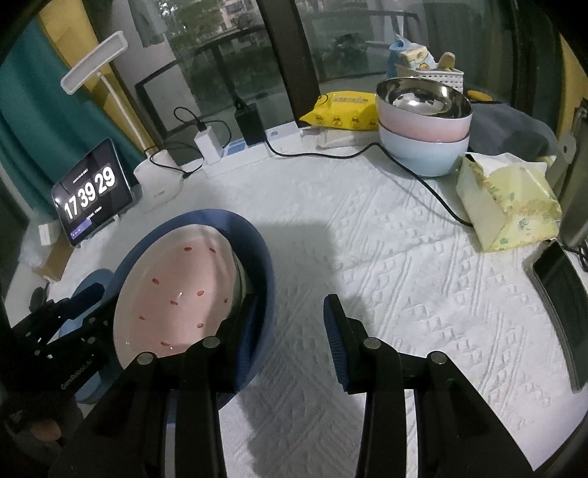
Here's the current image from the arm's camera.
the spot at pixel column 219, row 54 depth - 127.1 cm.
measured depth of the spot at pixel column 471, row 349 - 11.7 cm.
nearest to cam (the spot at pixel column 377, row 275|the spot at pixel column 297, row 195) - The spot at pixel column 377, row 275.
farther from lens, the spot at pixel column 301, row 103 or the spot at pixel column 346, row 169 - The spot at pixel column 301, row 103.
